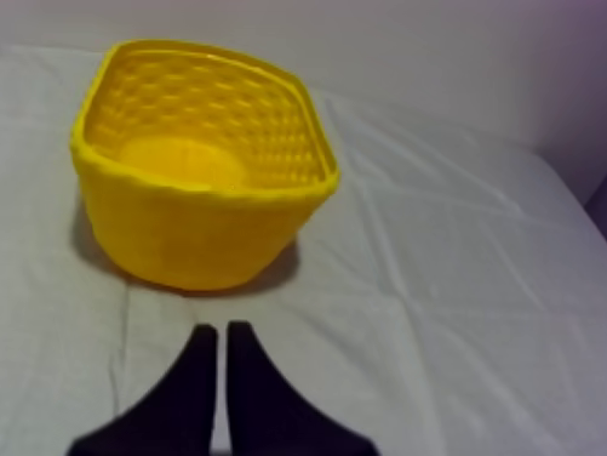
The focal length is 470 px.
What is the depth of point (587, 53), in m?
0.643
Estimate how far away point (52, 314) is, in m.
0.298
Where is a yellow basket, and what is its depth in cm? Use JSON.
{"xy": [206, 166], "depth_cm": 45.4}
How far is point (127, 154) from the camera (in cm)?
43.5
